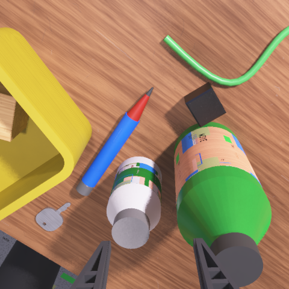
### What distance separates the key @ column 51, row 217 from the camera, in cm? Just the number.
39.7

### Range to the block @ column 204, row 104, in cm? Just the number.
31.6

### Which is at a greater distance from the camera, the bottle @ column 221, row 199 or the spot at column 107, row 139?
spot at column 107, row 139

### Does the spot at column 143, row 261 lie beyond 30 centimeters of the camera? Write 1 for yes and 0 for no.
1

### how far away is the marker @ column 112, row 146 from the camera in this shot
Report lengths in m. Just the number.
0.348

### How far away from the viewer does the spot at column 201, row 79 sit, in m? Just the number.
0.334

